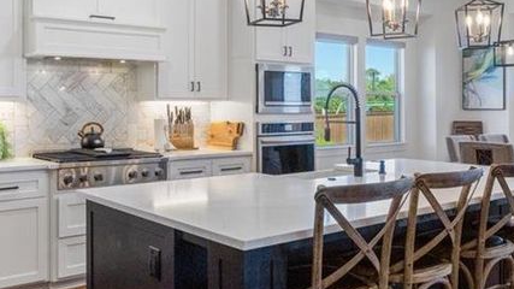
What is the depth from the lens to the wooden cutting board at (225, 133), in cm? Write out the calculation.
Edges: (207, 132), (243, 132)
True size parallel to the image plane ≈ 33.3 cm
Size in the image = 243 - 207 = 36 px
Focal length ≈ 580 px
Depth = focal length × true size / size in the image = 580 × 33.3 / 36 = 536.5 cm
